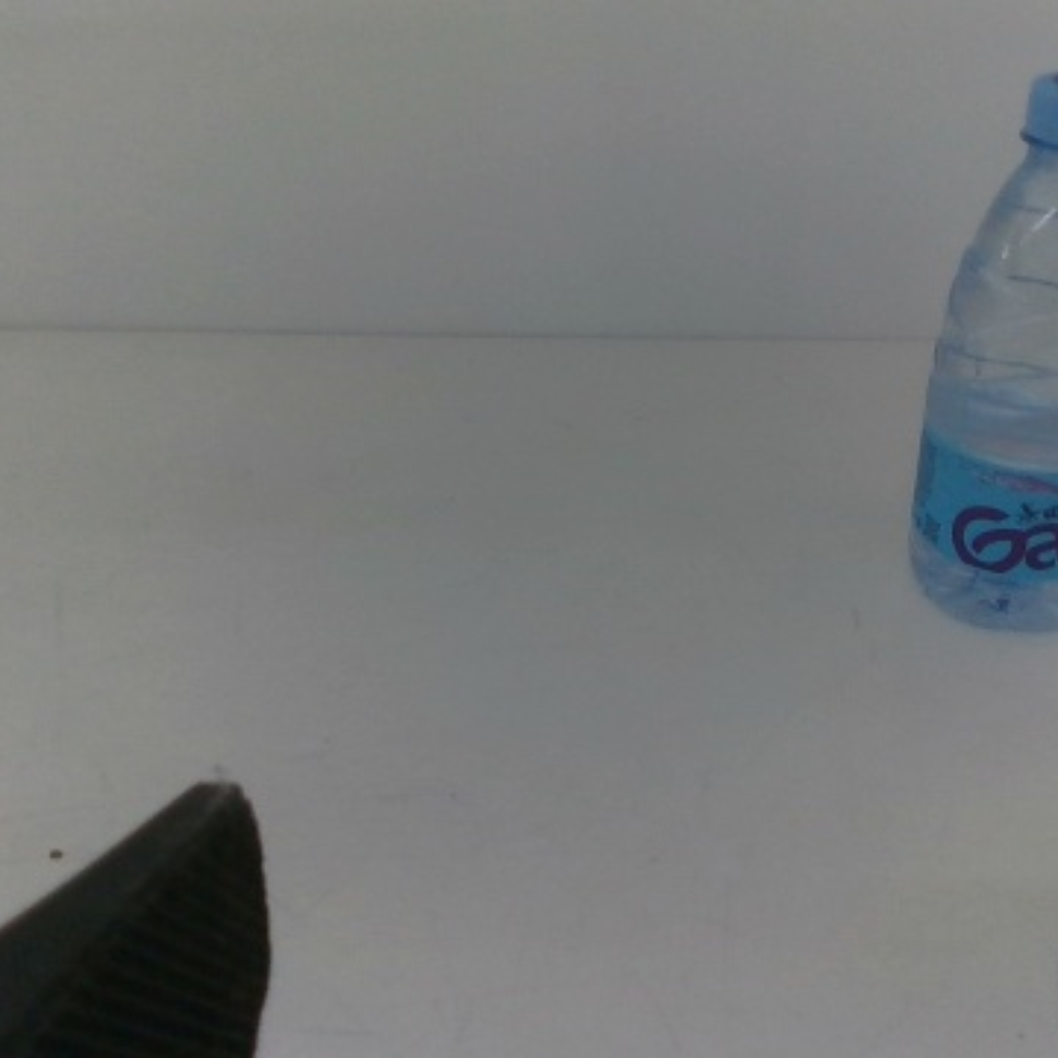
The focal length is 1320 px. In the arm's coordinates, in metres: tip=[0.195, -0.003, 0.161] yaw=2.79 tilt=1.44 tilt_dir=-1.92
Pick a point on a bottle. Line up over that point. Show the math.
Bottle: at (1041, 392)
Going straight down, the gripper lands: below the picture
Error right in the picture ~ 0.121 m
Error up in the picture ~ 0.276 m
Picture right, in the arm's axes = (cos(yaw), sin(yaw)) = (cos(2.79), sin(2.79)) = (-0.939, 0.344)
Picture up, in the arm's axes = (-sin(yaw), cos(yaw)) = (-0.344, -0.939)
Move = error right * picture right + error up * picture up = 0.121 * (-0.939, 0.344) + 0.276 * (-0.344, -0.939) = (-0.209, -0.218) m
New position = tip + move = (0.195, -0.003) + (-0.209, -0.218) = (-0.014, -0.221) m
Distance to move = sqrt((-0.209)**2 + (-0.218)**2) = 0.302 m
Lined up before moving (within 0.02 m)? 0.302 >= 0.02, so no
